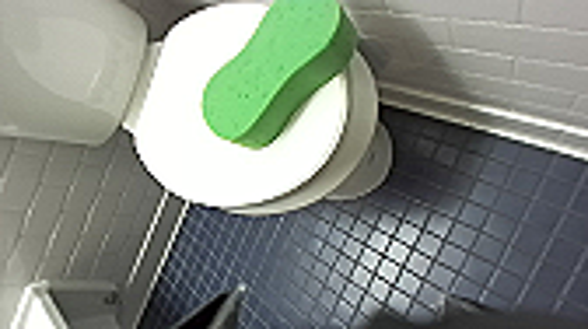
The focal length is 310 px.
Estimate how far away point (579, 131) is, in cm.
52.1
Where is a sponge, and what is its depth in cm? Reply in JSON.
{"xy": [295, 54], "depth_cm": 37.7}
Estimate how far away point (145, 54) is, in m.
0.741
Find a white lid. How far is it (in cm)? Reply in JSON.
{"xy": [218, 173], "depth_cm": 50.4}
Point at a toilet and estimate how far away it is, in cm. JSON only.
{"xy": [96, 82], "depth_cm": 66.1}
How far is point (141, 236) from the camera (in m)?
1.144
